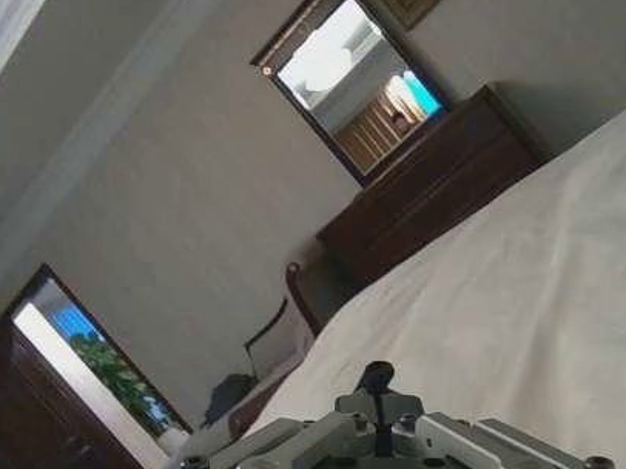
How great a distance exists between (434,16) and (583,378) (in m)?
3.093

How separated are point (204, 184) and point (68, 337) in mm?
1995

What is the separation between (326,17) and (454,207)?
1300 mm

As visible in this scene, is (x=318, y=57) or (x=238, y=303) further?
(x=238, y=303)

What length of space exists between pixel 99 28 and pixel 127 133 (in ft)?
2.772

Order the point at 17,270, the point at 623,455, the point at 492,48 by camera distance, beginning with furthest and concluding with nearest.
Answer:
the point at 17,270
the point at 492,48
the point at 623,455

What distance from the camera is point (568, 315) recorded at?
0.467m

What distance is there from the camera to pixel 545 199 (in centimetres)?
94.1

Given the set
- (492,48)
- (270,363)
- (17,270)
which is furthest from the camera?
(17,270)

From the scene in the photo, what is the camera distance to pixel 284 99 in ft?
11.770

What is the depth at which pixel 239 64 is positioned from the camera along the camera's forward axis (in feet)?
11.920

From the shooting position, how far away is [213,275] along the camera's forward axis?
13.446 feet

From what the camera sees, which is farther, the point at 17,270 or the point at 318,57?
the point at 17,270

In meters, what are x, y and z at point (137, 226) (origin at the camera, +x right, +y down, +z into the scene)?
(-1.195, -0.053, 4.218)

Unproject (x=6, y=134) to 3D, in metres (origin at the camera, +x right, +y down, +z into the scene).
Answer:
(-1.726, -0.559, 3.527)

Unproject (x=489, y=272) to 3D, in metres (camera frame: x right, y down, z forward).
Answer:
(0.235, 0.050, 0.788)

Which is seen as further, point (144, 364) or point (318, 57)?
point (144, 364)

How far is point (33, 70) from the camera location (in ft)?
10.506

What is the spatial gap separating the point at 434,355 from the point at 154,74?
11.685 feet

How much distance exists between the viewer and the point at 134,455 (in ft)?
16.384

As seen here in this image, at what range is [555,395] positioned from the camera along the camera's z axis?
39.1 cm

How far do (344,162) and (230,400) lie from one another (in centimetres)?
170.4

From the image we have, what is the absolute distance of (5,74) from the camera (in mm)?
3071
